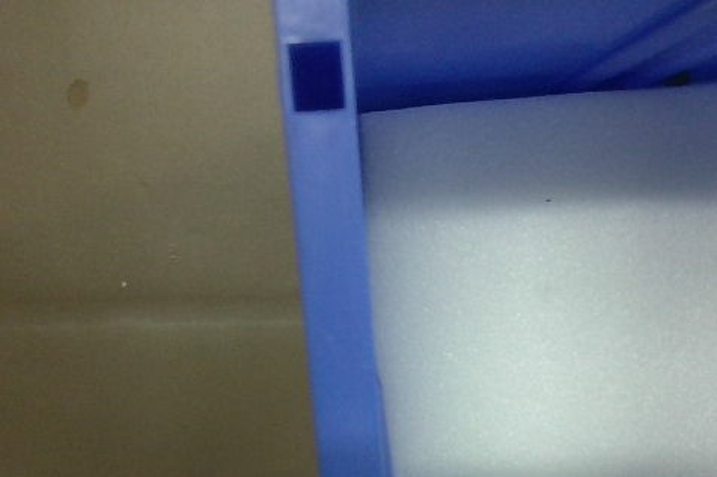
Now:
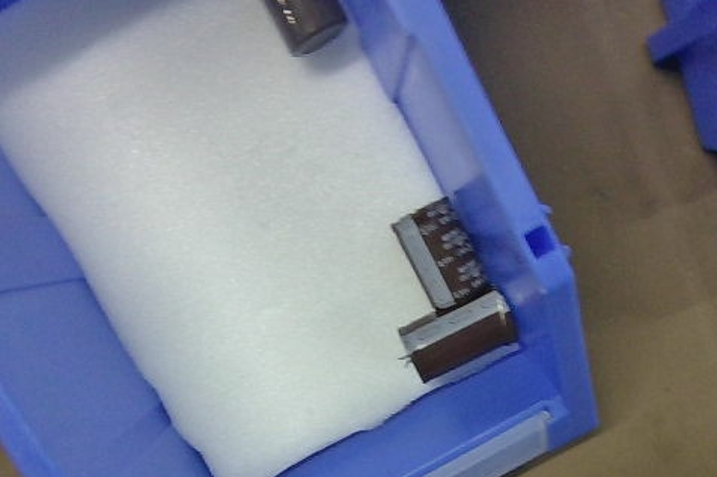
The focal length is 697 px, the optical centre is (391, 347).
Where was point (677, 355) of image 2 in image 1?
out of view
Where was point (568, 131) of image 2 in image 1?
out of view
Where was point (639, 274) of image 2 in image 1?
out of view
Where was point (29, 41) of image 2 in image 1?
[472, 151]
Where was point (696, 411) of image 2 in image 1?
out of view
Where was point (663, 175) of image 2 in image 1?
out of view
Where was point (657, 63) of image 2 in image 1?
out of view
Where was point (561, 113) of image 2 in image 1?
out of view
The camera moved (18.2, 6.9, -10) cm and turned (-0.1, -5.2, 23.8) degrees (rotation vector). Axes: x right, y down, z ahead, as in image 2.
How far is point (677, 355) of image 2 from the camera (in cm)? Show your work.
Same point in image 1: out of view, so can't triangulate
Estimated depth: about 38.5 cm
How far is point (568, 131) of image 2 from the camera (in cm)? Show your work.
Same point in image 1: out of view, so can't triangulate
Estimated depth: about 36.3 cm
